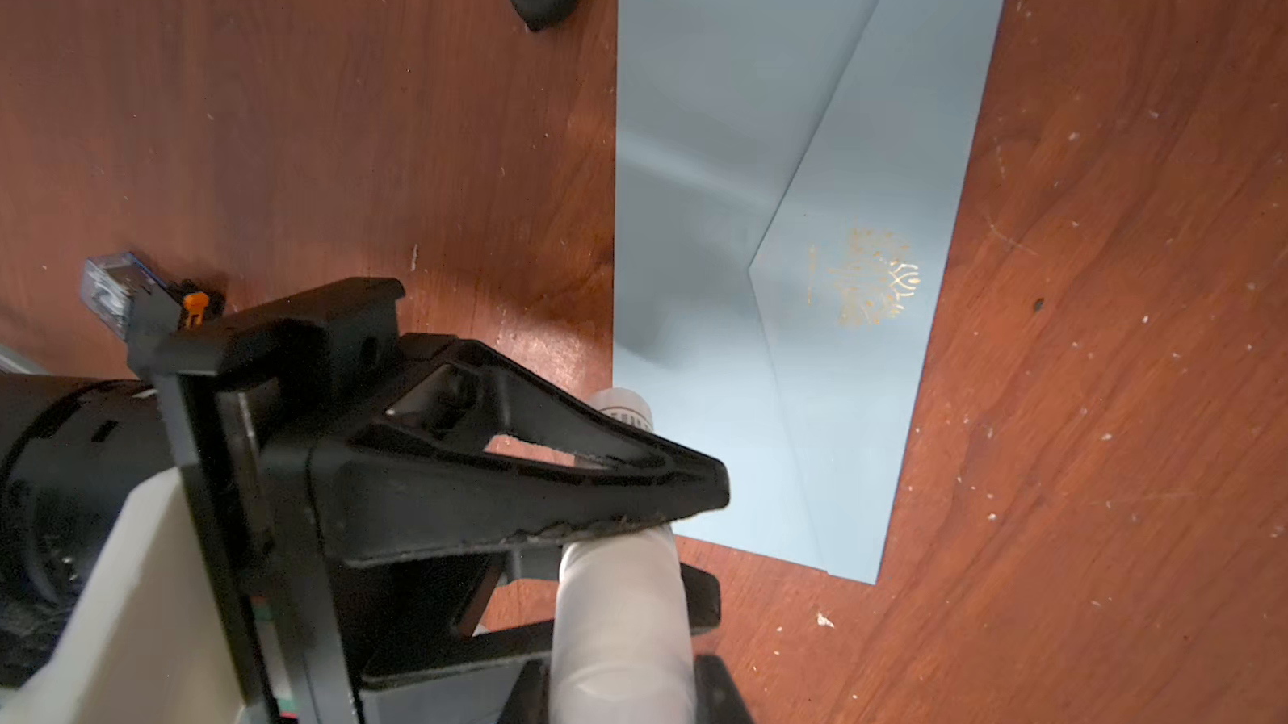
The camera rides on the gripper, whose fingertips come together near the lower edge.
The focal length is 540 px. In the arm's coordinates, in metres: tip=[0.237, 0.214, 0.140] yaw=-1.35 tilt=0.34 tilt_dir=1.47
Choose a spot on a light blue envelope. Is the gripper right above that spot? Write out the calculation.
Light blue envelope: pixel (795, 109)
Going straight down, the gripper lands at: (614, 688)
Error right in the picture: about 0.017 m
Error up in the picture: about 0.095 m
Picture right, in the arm's axes = (cos(yaw), sin(yaw)) = (cos(-1.35), sin(-1.35)) = (0.219, -0.976)
Picture up, in the arm's axes = (-sin(yaw), cos(yaw)) = (0.976, 0.219)
Move = error right * picture right + error up * picture up = 0.017 * (0.219, -0.976) + 0.095 * (0.976, 0.219) = (0.096, 0.004) m
New position = tip + move = (0.237, 0.214) + (0.096, 0.004) = (0.333, 0.218) m
Distance to move = sqrt(0.096^2 + 0.004^2) = 0.096 m
Lined up (within 0.02 m)? 0.096 >= 0.02, so no
